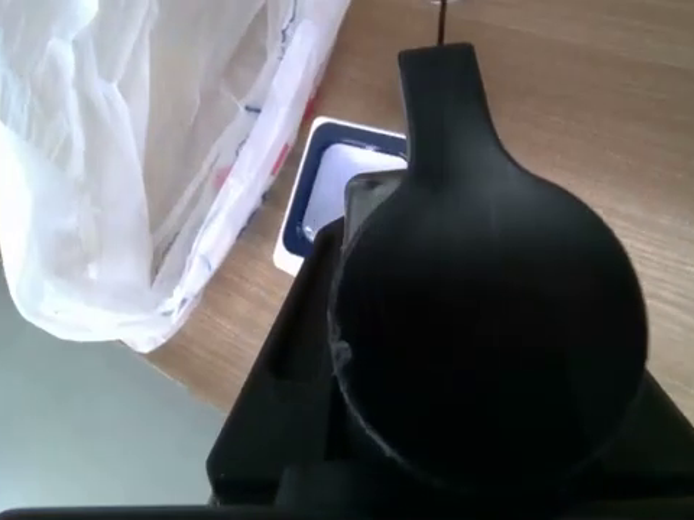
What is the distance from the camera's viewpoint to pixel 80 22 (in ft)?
0.988

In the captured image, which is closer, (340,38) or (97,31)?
(97,31)

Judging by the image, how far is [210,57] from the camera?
0.396 metres

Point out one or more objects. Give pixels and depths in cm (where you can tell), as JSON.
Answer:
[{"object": "scanner", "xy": [333, 172], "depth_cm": 32.7}, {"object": "dark held package", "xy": [483, 332]}]

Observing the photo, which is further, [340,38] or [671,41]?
[340,38]

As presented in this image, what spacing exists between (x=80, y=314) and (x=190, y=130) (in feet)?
0.557

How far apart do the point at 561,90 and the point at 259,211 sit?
247 mm

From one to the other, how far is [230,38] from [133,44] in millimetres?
86

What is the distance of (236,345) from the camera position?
36.9 cm

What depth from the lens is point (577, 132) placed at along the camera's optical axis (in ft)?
1.038

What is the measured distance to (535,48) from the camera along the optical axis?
0.342 metres

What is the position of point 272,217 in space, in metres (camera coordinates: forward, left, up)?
(0.384, 0.059, 0.034)

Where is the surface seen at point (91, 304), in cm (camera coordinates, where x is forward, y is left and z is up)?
(33.3, 17.3, -3.0)

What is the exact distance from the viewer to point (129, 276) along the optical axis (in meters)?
0.368

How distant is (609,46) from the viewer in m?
0.323

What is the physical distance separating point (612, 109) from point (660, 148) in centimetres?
4.2

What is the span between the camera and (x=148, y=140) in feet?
1.250
